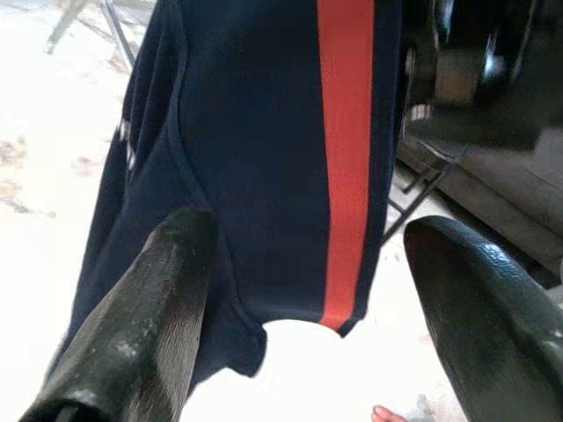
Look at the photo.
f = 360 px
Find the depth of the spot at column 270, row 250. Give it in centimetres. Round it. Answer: 13 cm.
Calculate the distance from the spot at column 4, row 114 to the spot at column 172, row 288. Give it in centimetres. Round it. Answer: 115 cm.
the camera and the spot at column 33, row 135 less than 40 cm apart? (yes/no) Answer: No.
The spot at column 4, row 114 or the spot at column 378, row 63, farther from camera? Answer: The spot at column 4, row 114.
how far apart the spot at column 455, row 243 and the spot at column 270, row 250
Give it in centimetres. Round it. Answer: 7 cm.
